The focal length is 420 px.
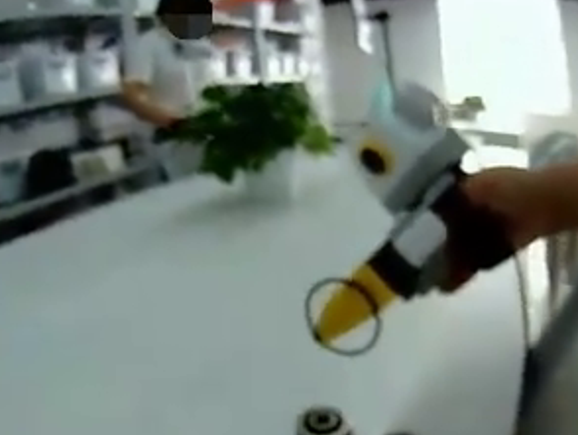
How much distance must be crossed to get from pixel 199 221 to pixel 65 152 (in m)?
1.71

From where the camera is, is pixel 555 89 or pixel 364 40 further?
pixel 555 89

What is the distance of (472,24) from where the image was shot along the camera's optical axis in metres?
4.38

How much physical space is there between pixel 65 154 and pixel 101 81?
490mm

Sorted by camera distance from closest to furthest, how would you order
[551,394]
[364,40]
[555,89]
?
[551,394], [364,40], [555,89]

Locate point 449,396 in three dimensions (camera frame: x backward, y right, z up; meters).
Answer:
(-0.322, 0.145, -0.148)

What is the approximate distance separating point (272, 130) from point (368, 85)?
4.46 m

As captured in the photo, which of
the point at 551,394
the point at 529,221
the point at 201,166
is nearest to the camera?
the point at 529,221

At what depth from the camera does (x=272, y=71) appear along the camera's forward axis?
13.252 ft

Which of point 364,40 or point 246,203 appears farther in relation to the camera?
point 364,40

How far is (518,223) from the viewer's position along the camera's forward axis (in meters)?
0.27

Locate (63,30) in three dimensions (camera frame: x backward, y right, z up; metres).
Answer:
(-2.275, -1.399, 1.306)

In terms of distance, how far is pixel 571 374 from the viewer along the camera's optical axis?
0.964 feet

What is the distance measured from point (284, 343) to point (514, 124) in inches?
196.20

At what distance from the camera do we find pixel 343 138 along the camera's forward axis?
2.15 m

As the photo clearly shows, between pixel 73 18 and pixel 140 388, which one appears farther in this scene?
pixel 73 18

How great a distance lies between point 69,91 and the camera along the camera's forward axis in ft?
6.86

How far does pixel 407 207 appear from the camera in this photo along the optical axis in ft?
1.00

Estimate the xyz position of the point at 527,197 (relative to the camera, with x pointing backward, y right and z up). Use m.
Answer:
(-0.272, 0.175, 0.022)

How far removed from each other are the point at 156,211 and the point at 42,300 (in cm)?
51.1

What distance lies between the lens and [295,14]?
4.15 metres

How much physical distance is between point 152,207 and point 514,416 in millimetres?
1026

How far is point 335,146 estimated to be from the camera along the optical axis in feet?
6.58
